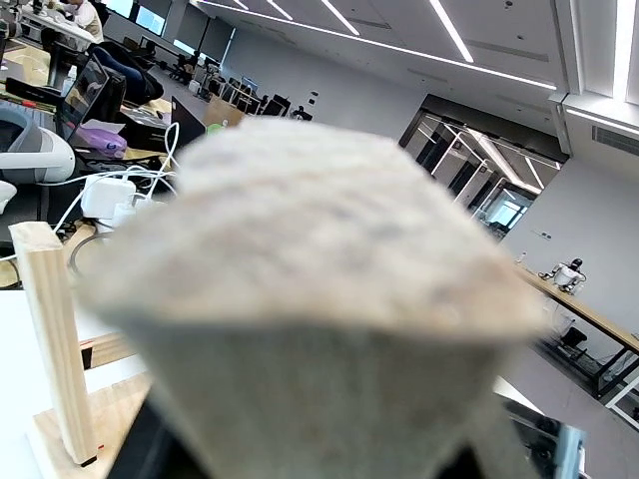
[request] Any idea how far point (311, 183) is from point (373, 383)? Answer in centimetres. Format: JSON
[reply] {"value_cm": 4.0}
[request] Is the distance from the camera to point (373, 383) greater than the distance to point (88, 117)? Format: JSON
[reply] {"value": false}
[request] Compute the depth of point (35, 258) in camera coordinates. Answer in centimetres. Format: JSON
[reply] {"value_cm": 18.4}
[request] Between point (22, 427) and point (88, 117), how far is it? Answer in centimetres. Format: JSON
[reply] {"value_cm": 89.1}
[request] Tell me: point (474, 296) or point (22, 427), which is nearer the camera? Format: JSON
[reply] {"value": "point (474, 296)"}
[request] How far is point (35, 258) away from point (474, 296)? Answer in centimetres. Format: JSON
[reply] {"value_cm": 23.9}
[request] What's the depth to point (311, 183)? Answer in centimetres. Format: JSON
[reply] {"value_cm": 6.3}
